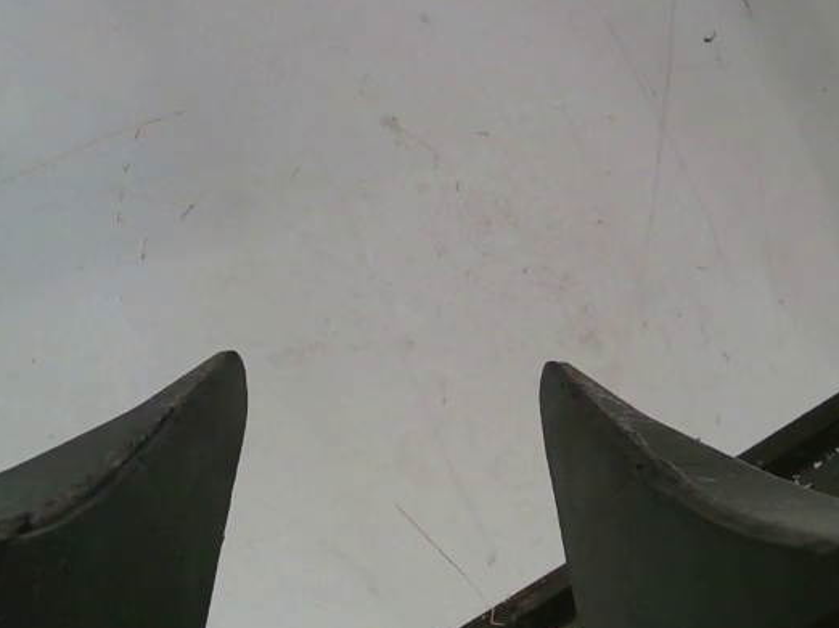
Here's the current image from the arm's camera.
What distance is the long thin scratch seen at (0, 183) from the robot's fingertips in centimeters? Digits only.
27.9

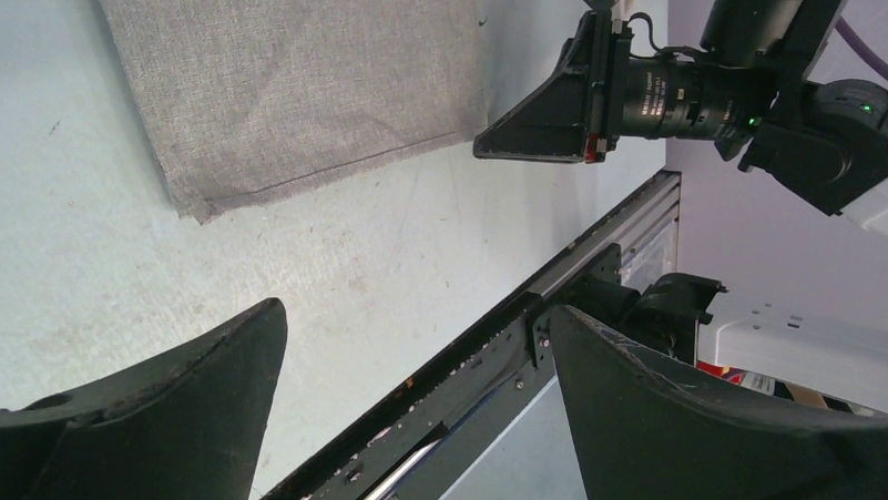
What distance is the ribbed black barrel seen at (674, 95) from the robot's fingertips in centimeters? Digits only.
28.5

